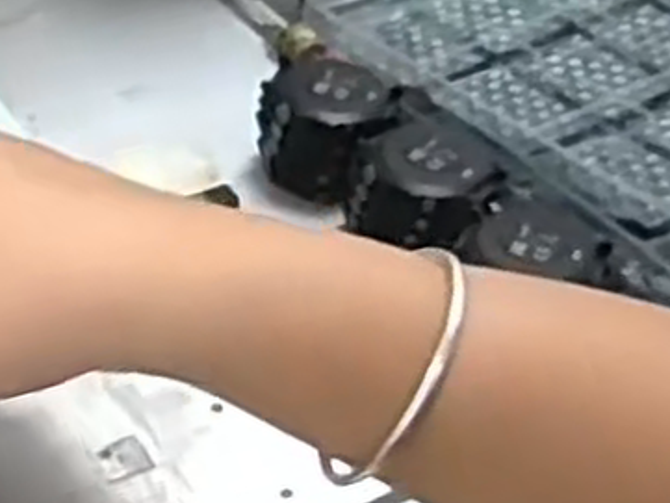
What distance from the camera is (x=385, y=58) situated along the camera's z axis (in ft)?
2.173

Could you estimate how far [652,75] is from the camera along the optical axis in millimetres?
683

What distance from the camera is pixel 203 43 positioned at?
26.60 inches

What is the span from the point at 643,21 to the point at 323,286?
461 mm

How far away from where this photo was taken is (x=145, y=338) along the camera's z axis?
12.78 inches

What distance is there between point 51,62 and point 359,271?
0.376 metres

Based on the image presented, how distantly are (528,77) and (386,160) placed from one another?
0.165m

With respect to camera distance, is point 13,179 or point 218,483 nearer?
point 13,179

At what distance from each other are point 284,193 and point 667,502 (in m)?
0.289

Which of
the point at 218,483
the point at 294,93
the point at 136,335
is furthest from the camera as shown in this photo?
the point at 294,93

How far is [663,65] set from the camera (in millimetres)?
689

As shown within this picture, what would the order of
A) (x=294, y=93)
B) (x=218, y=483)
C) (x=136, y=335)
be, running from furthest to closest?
1. (x=294, y=93)
2. (x=218, y=483)
3. (x=136, y=335)

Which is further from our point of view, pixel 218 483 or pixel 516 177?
pixel 516 177

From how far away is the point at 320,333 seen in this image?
0.318 m

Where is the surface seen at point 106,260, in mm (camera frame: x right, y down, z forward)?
(-55, 2, 322)

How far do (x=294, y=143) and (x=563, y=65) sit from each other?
0.591 ft

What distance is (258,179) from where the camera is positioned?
583mm

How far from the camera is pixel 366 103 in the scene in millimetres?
567

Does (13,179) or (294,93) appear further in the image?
(294,93)

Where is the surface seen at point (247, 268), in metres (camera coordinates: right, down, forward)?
(-0.021, 0.004, 0.320)

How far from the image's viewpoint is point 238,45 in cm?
67.2

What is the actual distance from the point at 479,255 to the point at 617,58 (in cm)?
23.3

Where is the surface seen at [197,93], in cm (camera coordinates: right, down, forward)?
(-6.6, -7.5, 64.4)
